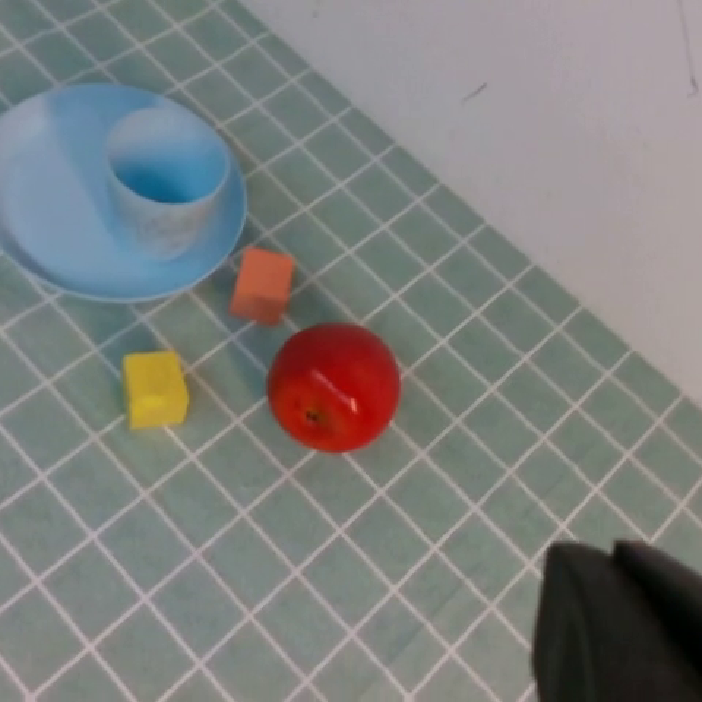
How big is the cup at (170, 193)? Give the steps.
Real span: about 10.7 cm
Edges: (162, 108), (177, 255)
Apparent span = sqrt((177 - 162)^2 + (255 - 108)^2) = 148 px
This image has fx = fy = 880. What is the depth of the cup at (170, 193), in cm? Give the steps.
Depth = focal length * real span / apparent span = 880 * 10.7 / 148 = 63.6 cm
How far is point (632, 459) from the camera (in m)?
0.64
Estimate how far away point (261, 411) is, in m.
0.59
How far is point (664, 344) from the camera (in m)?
0.66
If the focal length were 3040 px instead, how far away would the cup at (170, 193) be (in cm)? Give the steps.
Depth = focal length * real span / apparent span = 3040 * 10.7 / 148 = 219.8 cm
